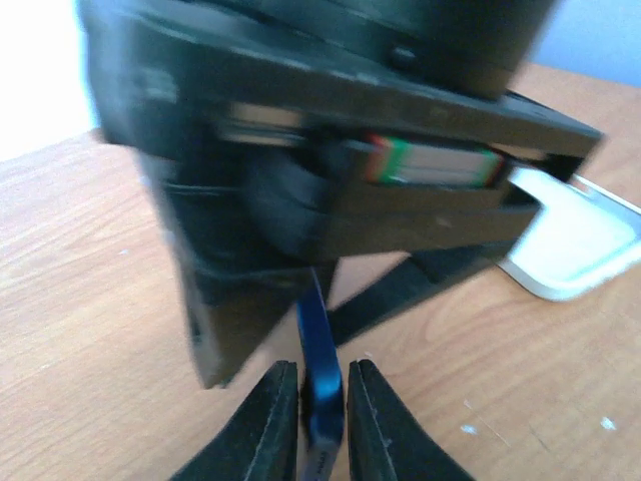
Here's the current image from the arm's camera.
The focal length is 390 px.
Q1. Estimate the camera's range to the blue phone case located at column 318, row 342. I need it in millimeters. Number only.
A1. 94

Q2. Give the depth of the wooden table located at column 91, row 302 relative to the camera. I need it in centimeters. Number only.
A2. 21.7

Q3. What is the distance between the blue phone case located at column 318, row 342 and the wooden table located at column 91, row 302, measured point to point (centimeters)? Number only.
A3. 17.7

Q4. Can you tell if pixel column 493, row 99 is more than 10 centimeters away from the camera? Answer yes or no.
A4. no

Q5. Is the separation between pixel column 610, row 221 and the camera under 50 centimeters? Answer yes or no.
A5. yes

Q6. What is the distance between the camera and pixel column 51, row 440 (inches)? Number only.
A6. 6.4

